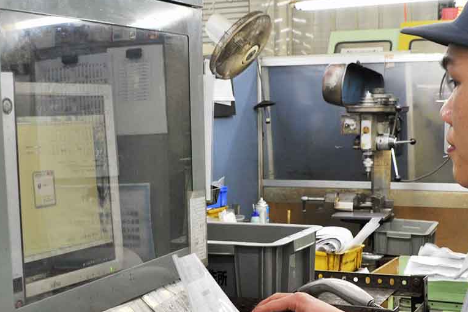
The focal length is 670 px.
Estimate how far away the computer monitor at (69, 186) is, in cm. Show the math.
Opposite edges: (56, 82), (68, 287)
Physical size ≈ 32.4 cm
Apparent size = √((68 - 56)² + (287 - 82)²) = 205 px
Depth = focal length × physical size / apparent size = 670 × 32.4 / 205 = 105.9 cm
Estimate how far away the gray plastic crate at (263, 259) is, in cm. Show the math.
Opposite edges: (206, 263), (315, 263)
Physical size ≈ 25.1 cm
Apparent size = 315 - 206 = 109 px
Depth = focal length × physical size / apparent size = 670 × 25.1 / 109 = 154.3 cm
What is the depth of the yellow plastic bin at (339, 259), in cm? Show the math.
Opposite edges: (314, 262), (362, 257)
Physical size ≈ 18.3 cm
Apparent size = √((362 - 314)² + (262 - 257)²) = 48 px
Depth = focal length × physical size / apparent size = 670 × 18.3 / 48 = 255.4 cm
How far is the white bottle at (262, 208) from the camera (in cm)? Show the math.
Opposite edges: (260, 197), (263, 223)
Physical size ≈ 14.6 cm
Apparent size = √((263 - 260)² + (223 - 197)²) = 26 px
Depth = focal length × physical size / apparent size = 670 × 14.6 / 26 = 376.2 cm
